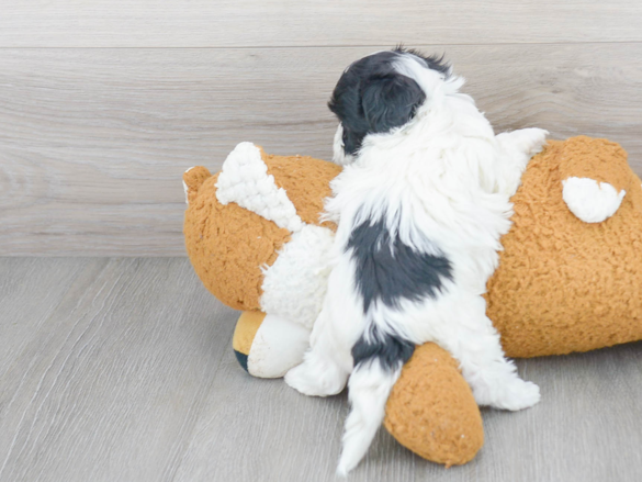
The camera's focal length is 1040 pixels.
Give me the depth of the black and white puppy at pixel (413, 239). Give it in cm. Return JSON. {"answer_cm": 75.2}
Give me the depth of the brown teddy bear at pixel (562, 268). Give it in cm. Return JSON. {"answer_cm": 80.1}
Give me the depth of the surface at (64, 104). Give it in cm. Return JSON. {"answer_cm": 98.4}
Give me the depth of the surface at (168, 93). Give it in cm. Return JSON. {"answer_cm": 97.1}
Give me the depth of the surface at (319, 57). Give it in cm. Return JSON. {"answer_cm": 94.9}
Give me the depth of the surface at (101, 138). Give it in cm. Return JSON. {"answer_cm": 99.7}
